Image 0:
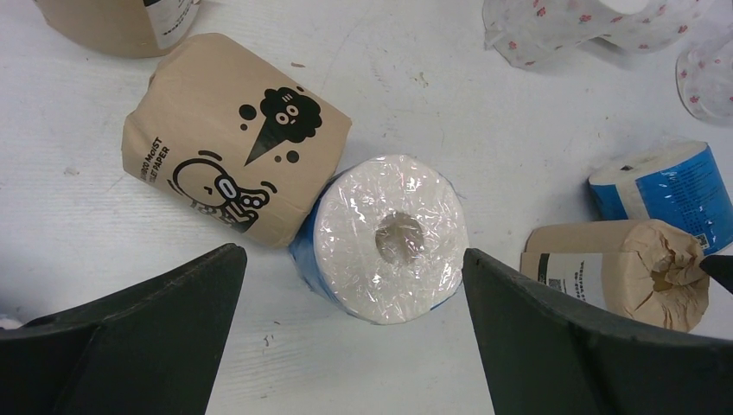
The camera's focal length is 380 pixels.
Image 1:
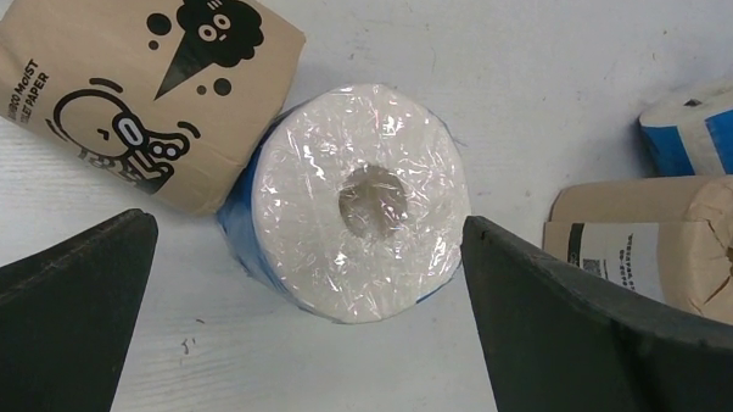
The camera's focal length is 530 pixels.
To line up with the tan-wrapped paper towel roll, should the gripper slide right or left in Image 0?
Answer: right
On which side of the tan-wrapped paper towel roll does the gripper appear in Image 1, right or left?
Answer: left
